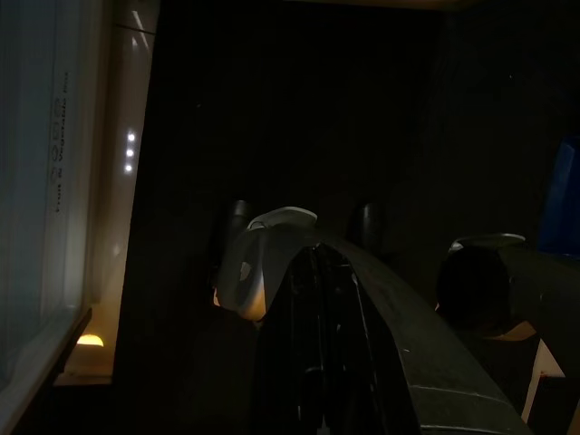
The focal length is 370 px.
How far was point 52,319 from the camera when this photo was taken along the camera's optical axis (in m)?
0.484

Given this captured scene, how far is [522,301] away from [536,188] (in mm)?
575

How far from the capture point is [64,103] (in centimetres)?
42.4

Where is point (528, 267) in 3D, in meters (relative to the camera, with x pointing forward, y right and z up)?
(0.312, 0.199, -0.044)

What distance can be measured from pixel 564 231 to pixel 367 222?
0.503 meters

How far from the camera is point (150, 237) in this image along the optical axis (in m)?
0.625

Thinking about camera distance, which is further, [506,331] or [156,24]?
[156,24]

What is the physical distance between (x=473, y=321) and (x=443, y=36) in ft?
1.649

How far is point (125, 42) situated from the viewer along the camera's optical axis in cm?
55.5

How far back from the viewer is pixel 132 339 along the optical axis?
2.108 ft

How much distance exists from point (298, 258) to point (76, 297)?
56.5 cm

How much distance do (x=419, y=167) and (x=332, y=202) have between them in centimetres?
17.7

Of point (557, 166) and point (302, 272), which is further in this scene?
point (557, 166)

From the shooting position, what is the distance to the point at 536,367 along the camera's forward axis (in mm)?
900

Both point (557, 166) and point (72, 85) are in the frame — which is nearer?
point (72, 85)

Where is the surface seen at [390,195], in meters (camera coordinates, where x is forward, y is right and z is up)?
(0.683, 0.176, 0.038)

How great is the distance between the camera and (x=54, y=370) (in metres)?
0.401

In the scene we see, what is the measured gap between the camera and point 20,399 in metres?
0.328

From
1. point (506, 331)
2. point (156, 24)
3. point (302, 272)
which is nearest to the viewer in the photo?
point (302, 272)

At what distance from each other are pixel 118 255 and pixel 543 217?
0.853 meters

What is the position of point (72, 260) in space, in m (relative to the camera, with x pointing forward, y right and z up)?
(0.509, -0.312, -0.063)

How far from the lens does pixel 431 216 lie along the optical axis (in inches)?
28.31

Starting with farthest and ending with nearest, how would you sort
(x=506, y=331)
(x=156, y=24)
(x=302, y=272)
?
(x=156, y=24) → (x=506, y=331) → (x=302, y=272)
